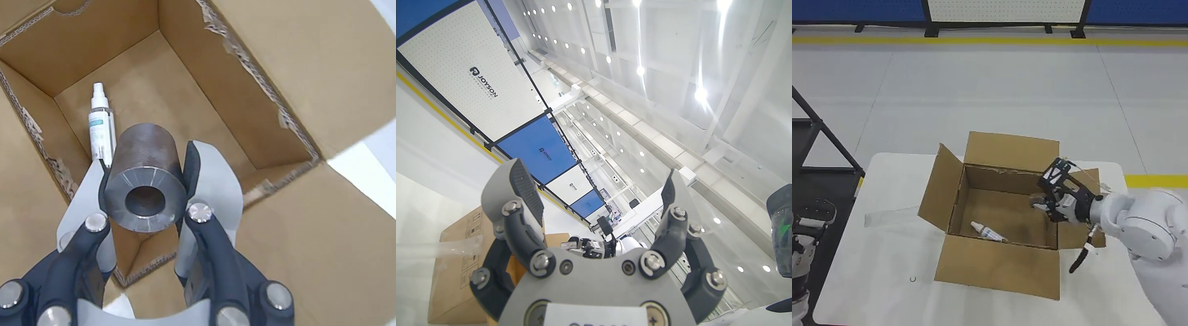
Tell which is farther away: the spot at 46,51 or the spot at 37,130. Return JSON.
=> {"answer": "spot at 46,51"}
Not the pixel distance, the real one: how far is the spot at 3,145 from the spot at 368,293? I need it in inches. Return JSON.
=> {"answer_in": 12.8}
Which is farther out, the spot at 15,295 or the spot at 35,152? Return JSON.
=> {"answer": "spot at 35,152"}
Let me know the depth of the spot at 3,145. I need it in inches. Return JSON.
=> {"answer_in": 8.2}
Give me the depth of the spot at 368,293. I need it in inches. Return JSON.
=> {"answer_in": 7.2}
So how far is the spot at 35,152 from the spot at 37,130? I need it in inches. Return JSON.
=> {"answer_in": 1.2}
